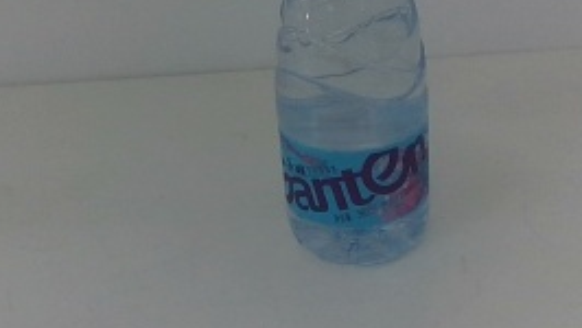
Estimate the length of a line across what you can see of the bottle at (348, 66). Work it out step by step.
True size ≈ 5.9 cm
Edge pixels: (278, 68), (422, 65)
Size in the image = sqrt((422 - 278)^2 + (68 - 65)^2) = 144 px
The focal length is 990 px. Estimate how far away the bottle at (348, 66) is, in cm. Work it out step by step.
Depth = focal length * true size / size in the image = 990 * 5.9 / 144 = 40.6 cm
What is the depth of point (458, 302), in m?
0.41
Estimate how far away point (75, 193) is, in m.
0.52
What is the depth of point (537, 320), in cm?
40.2
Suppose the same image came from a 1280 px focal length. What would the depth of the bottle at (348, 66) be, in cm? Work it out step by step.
Depth = focal length * true size / size in the image = 1280 * 5.9 / 144 = 52.4 cm
